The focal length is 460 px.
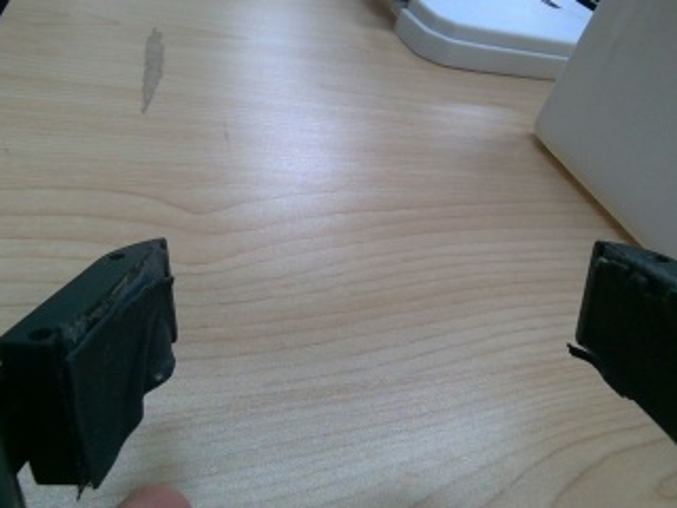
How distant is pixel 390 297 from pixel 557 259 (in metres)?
0.084

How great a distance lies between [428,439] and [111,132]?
0.159 metres

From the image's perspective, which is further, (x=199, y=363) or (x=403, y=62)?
(x=403, y=62)

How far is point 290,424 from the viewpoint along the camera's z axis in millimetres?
115

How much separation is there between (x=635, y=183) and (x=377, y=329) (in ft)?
0.498

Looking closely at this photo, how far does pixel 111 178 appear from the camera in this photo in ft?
0.525

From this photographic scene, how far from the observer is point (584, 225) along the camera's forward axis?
0.218 m

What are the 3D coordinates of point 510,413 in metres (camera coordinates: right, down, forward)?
(0.050, 0.046, 0.134)

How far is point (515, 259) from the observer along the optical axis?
0.185 meters

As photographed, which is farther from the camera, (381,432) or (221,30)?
(221,30)

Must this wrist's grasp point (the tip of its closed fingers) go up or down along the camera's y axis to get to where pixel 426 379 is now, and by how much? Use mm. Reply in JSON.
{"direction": "down", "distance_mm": 29}

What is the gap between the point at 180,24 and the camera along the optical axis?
26.2cm

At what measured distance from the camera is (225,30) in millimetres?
271

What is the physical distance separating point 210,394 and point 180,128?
4.78 inches

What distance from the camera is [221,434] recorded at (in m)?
0.109

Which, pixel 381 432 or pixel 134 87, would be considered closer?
pixel 381 432

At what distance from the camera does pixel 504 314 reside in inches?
6.37

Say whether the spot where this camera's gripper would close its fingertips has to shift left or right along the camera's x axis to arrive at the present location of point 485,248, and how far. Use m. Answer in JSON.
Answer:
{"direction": "right", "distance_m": 0.052}

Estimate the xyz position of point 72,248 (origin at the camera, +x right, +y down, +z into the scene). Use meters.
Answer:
(-0.079, -0.002, 0.135)

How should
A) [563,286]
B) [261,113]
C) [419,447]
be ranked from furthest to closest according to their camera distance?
[261,113], [563,286], [419,447]

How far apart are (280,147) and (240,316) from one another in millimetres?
92

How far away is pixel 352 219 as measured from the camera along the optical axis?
0.177m

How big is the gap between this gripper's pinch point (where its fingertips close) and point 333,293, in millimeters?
37

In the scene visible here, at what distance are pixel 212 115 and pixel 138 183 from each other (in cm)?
5.8

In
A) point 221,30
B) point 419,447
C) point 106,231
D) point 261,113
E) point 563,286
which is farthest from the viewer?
point 221,30

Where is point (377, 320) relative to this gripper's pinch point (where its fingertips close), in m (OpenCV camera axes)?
(0.005, 0.013, 0.032)

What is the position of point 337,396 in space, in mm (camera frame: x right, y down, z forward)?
(0, 38, 124)
